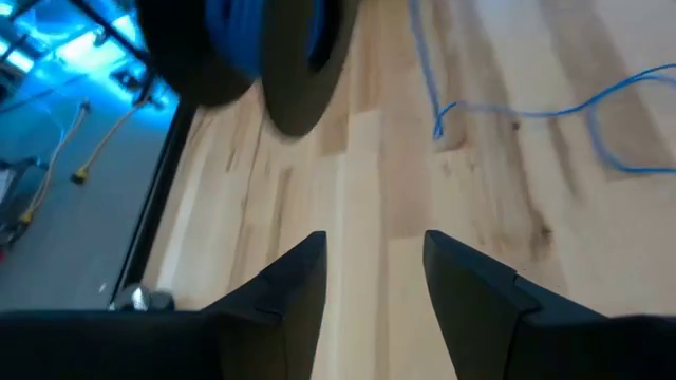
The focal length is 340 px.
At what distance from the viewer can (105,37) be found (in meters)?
3.334

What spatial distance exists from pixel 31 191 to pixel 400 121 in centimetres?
327.8

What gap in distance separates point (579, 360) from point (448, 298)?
0.043 m

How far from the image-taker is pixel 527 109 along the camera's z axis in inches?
12.36

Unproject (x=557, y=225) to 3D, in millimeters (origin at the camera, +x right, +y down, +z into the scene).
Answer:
(165, 24, 259)

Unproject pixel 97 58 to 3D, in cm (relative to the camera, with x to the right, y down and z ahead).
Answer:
(-240.9, -133.5, 334.9)

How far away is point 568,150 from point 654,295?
120 millimetres

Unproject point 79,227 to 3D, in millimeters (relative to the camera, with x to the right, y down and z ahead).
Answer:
(-1603, 209, 2075)

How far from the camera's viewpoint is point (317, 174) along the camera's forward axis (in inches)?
15.07

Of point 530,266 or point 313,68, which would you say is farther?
point 530,266

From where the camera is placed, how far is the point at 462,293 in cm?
7.8

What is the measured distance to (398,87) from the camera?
15.48 inches

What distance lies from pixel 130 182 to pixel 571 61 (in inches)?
91.65

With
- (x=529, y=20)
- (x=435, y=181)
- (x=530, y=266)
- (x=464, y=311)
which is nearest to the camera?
(x=464, y=311)

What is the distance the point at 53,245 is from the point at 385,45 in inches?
100.01

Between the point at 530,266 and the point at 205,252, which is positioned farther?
the point at 205,252

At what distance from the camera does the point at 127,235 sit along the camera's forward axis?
1842mm

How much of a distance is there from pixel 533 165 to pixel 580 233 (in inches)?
2.64

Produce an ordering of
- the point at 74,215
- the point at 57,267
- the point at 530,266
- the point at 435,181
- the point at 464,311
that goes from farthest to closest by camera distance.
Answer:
the point at 74,215 → the point at 57,267 → the point at 435,181 → the point at 530,266 → the point at 464,311

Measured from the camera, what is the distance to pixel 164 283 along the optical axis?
15.84 inches

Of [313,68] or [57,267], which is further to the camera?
[57,267]

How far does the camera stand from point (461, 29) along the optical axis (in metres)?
0.396

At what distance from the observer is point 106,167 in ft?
7.557
